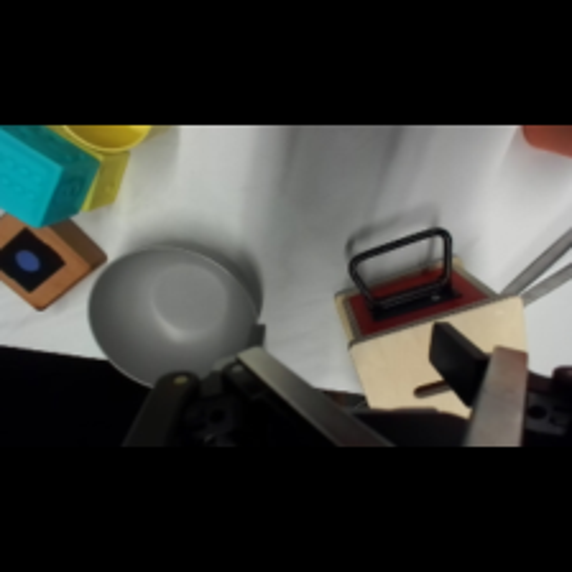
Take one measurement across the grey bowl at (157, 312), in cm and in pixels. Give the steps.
Actual span ≈ 16.8 cm
Edges: (105, 354), (229, 272)
Apparent span = √((229 − 105)² + (354 − 272)²) = 149 px
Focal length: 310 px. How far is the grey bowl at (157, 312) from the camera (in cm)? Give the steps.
Distance = focal length × actual span ÷ apparent span = 310 × 16.8 ÷ 149 = 35.0 cm
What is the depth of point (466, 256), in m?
0.365
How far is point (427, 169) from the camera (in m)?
0.325
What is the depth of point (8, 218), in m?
0.304
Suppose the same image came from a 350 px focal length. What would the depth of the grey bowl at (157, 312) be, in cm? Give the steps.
Distance = focal length × actual span ÷ apparent span = 350 × 16.8 ÷ 149 = 39.5 cm
